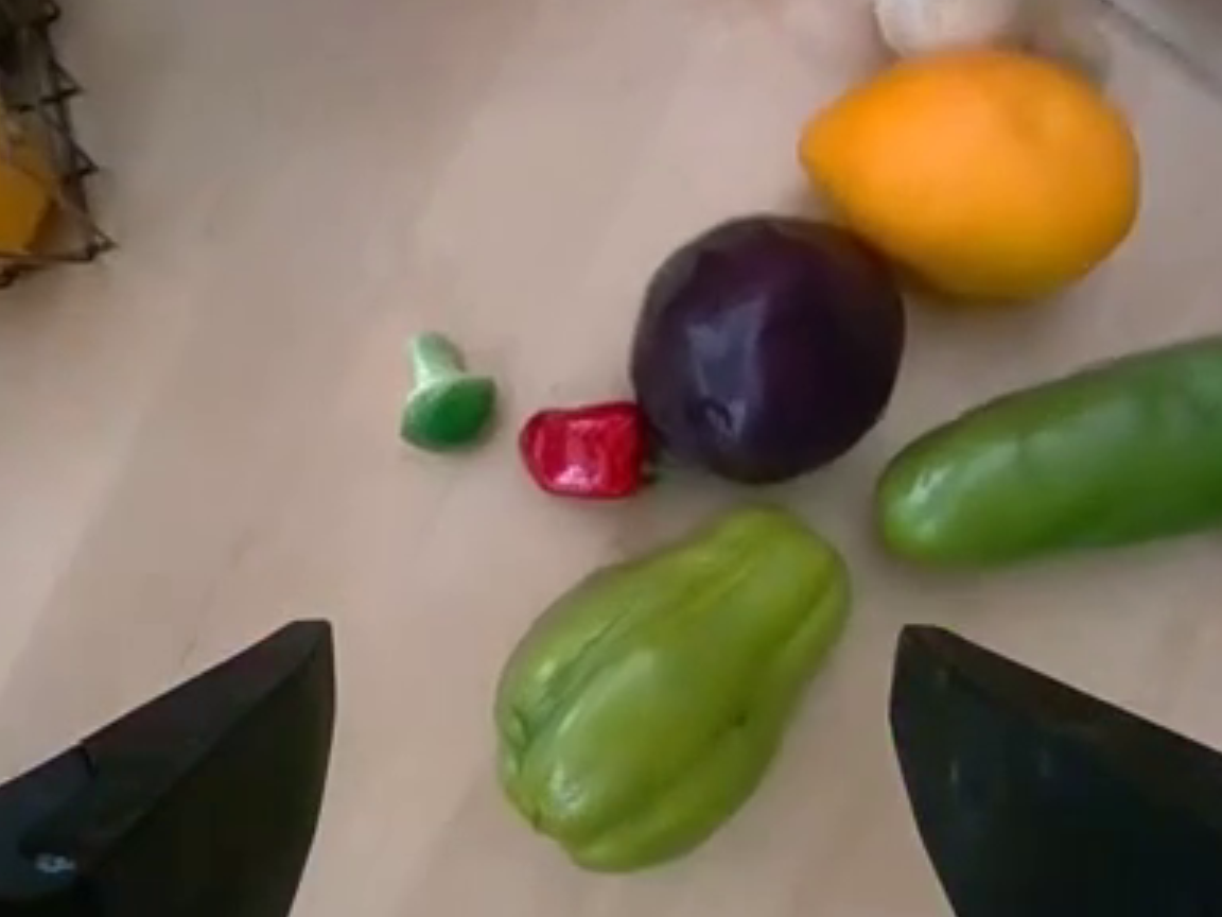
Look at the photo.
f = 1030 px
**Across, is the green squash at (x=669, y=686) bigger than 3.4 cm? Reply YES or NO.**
YES

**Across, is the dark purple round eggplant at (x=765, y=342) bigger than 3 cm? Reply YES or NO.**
YES

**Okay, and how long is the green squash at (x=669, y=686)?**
9.8 cm

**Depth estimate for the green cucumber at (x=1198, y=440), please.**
23.8 cm

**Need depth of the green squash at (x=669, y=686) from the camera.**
23.7 cm

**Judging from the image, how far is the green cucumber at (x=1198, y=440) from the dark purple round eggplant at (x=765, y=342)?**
10.3 cm

